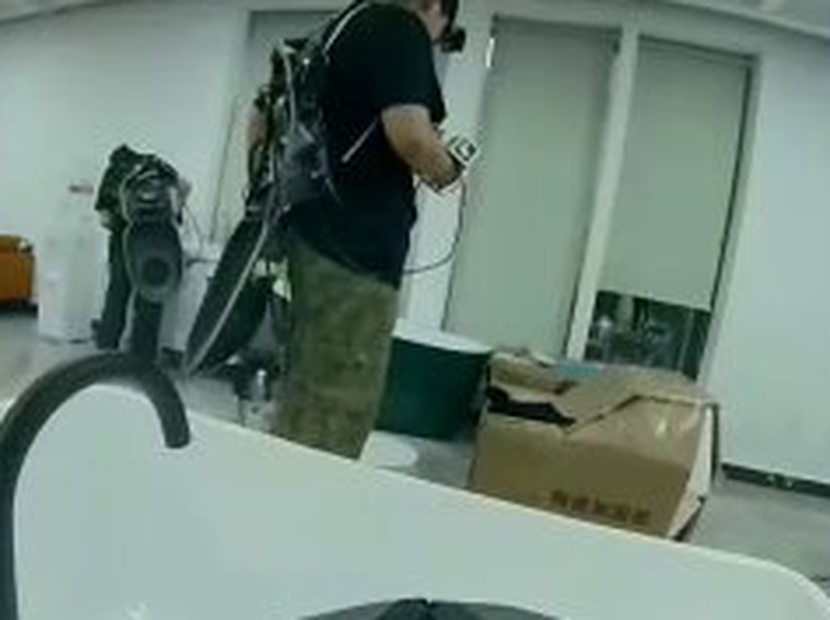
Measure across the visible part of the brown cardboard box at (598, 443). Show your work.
Real size ≈ 83.7 cm
Edge pixels: (477, 422), (711, 463)
Size in pixels = √((711 − 477)² + (463 − 422)²) = 238 px
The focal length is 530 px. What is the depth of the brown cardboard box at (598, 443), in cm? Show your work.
Depth = focal length × real size ÷ size in pixels = 530 × 83.7 ÷ 238 = 186.4 cm
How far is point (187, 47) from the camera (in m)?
3.555
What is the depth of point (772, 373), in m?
2.958
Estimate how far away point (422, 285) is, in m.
3.485
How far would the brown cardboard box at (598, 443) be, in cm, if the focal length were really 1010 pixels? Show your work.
Depth = focal length × real size ÷ size in pixels = 1010 × 83.7 ÷ 238 = 355.2 cm
